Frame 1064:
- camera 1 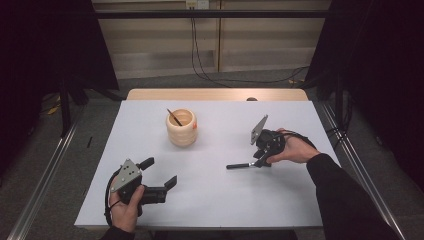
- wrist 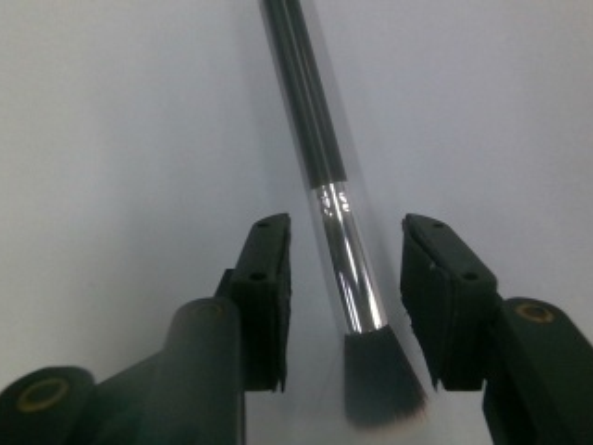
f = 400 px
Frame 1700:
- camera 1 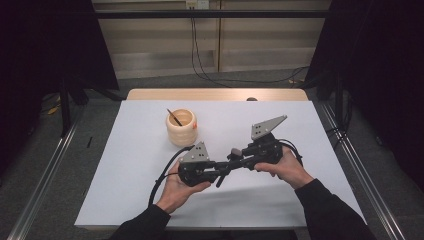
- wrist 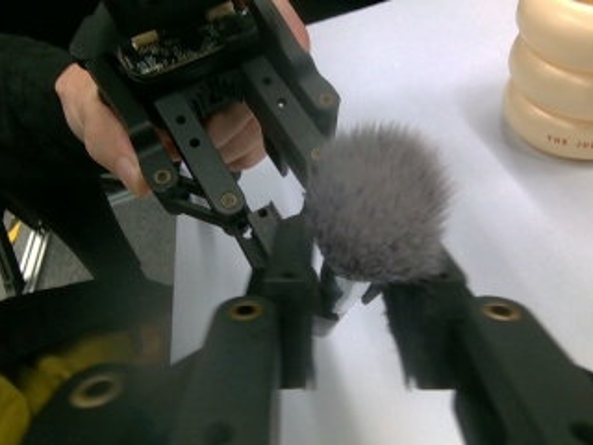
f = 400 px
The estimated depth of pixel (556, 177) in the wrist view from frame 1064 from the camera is 126 millimeters.
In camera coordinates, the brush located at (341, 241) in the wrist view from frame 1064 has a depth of 122 millimeters.
